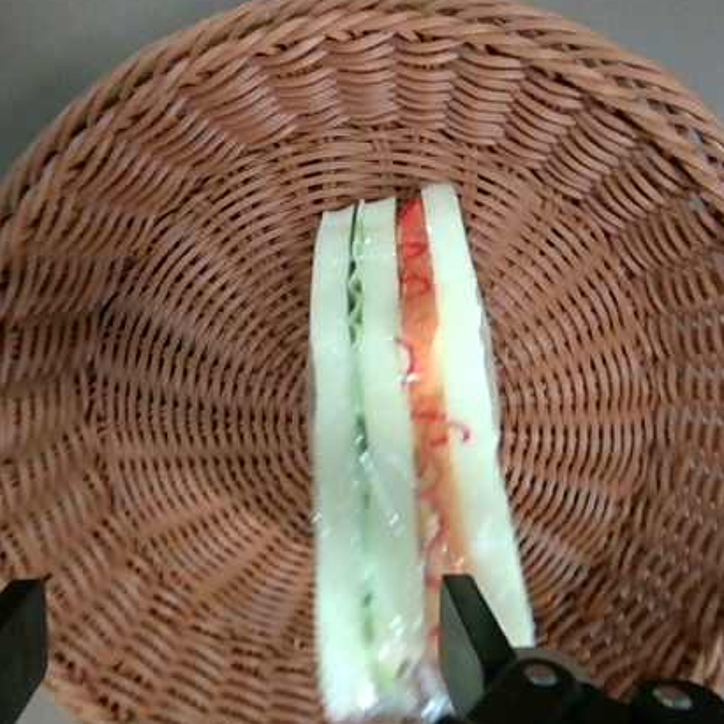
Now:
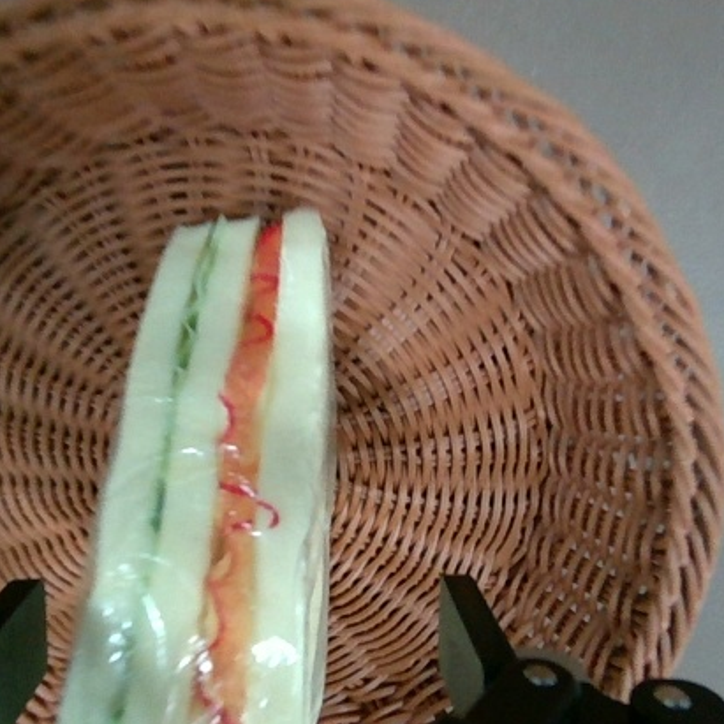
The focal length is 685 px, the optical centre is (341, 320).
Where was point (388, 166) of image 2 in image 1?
[494, 142]
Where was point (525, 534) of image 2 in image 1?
[643, 463]
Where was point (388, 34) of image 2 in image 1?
[504, 23]
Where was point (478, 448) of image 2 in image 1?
[596, 385]
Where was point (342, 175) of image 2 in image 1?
[454, 155]
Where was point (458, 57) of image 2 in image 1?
[565, 35]
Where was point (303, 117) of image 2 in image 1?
[423, 106]
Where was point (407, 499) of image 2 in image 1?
[539, 438]
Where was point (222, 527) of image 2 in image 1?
[422, 446]
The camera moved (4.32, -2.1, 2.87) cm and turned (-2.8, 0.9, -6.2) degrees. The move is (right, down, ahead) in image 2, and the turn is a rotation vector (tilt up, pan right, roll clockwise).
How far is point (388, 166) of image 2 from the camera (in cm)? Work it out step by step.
Match in image 1: (494, 142)
Lens distortion: small
With the camera's turn undone = (494, 142) rotated by (2.8, -0.9, 6.2) degrees = (505, 124)
Shift in x = 505 − 388 = 117 px
Pixels from centre = 505 − 341 = 164 px
Depth = (focal length × move right − pixels from centre × move ahead) / shift = (685 × 4.32 − 164 × 2.87) / 117 = (2959.2 − 470.68) / 117 = 2488.52 / 117 = 21.3 cm
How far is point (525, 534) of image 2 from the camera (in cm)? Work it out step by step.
Match in image 1: (643, 463)
Lens distortion: small
With the camera's turn undone = (643, 463) rotated by (2.8, -0.9, 6.2) degrees = (612, 458)
Shift in x = 612 − 525 = 87 px
Pixels from centre = 612 − 341 = 271 px
Depth = (focal length × move right − pixels from centre × move ahead) / shift = (685 × 4.32 − 271 × 2.87) / 87 = (2959.2 − 777.77) / 87 = 2181.43 / 87 = 25.1 cm
